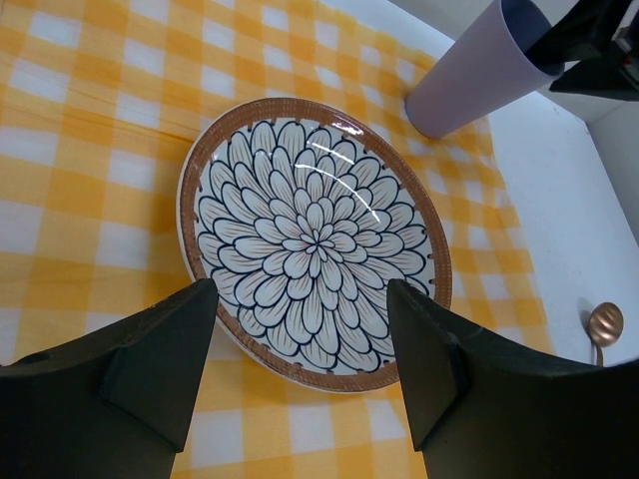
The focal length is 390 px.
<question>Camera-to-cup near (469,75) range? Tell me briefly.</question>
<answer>34.3 centimetres from the camera.</answer>
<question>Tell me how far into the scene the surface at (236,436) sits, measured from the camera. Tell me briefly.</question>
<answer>Depth: 20.3 centimetres.</answer>
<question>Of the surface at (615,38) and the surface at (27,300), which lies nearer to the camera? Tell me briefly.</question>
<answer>Closer: the surface at (27,300)</answer>
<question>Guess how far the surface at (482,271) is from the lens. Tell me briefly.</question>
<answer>Somewhere near 36.8 centimetres.</answer>
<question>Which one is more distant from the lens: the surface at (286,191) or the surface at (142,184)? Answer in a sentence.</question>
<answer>The farther one is the surface at (286,191).</answer>
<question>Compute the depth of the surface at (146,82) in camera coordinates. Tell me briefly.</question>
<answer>About 25.7 centimetres from the camera.</answer>
